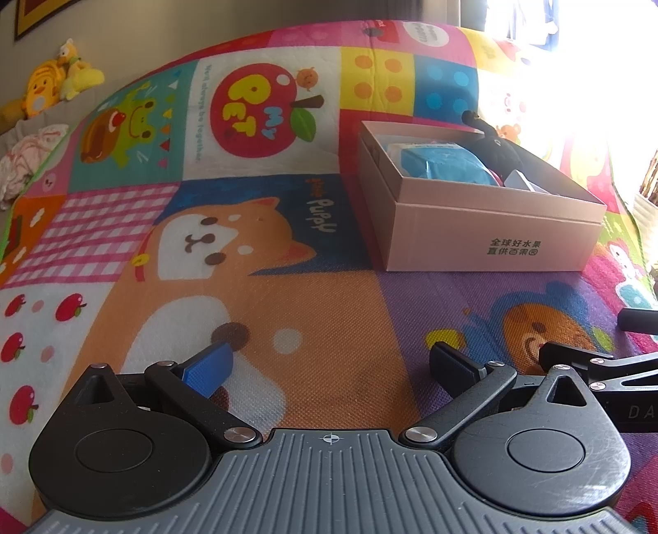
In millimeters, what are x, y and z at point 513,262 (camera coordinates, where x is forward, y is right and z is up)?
(204, 140, 7)

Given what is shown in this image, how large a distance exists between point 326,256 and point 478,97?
345mm

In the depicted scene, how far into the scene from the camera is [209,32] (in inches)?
32.97

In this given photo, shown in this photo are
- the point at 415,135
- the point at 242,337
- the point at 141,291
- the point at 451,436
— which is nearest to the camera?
the point at 451,436

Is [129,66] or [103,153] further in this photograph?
[129,66]

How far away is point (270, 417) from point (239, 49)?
43.5 cm

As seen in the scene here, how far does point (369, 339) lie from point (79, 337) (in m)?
0.190

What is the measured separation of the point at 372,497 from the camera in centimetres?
4.4

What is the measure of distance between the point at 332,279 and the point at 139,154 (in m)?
0.324

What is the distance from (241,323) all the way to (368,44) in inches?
15.21

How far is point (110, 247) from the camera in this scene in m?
0.237

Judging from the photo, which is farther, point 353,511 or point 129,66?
point 129,66

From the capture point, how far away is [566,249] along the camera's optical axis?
7.76 inches

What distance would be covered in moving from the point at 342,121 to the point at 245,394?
33.7 cm

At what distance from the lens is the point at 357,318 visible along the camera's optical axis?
176mm

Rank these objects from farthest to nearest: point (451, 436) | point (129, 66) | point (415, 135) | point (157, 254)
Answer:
point (129, 66) → point (415, 135) → point (157, 254) → point (451, 436)

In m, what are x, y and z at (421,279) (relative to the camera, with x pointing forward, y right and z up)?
(0.203, 0.063, -0.005)

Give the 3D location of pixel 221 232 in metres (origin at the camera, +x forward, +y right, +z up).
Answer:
(0.251, -0.092, 0.033)

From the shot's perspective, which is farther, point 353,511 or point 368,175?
point 368,175

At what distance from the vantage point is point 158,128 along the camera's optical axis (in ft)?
1.073

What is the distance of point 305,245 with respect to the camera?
0.236 m

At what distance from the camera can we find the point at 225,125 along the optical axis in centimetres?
34.0

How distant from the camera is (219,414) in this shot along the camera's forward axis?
0.229 feet
